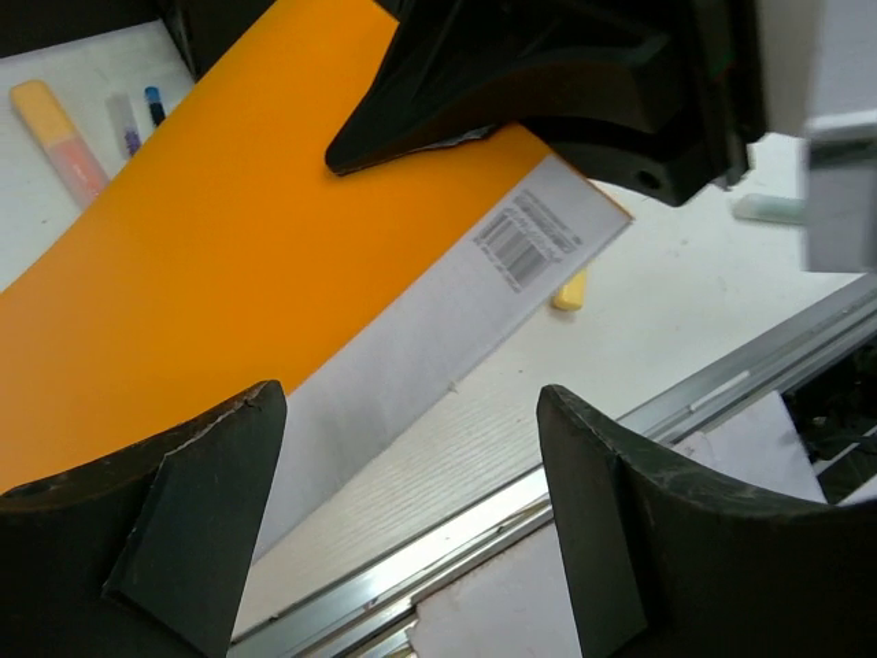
With the gripper as reference, the orange highlighter @ 34,102 sits to the left.
In the gripper's forward direction, the gap from the tips to the orange highlighter @ 34,102 measures 0.245 m.
